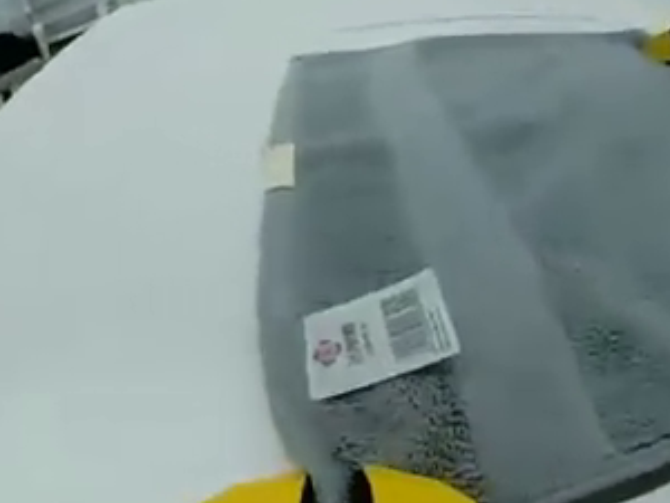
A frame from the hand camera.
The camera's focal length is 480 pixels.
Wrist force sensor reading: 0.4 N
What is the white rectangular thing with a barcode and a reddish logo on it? A paper label or tag
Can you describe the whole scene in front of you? A grey towel with a smoother band running along it is spread on a white table. A white tag with a barcode and a reddish logo lies on the towel, and a small cream tab is at its left edge. Yellow parts show at the bottom and at the top right corner of the view.
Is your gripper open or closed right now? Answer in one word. Closed
how big is the white label at pixel 383,336 lengthwise 0.049 meters
Nearer to camera: the white label at pixel 383,336, or the white table at pixel 34,316? the white label
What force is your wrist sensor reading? 0.4 N
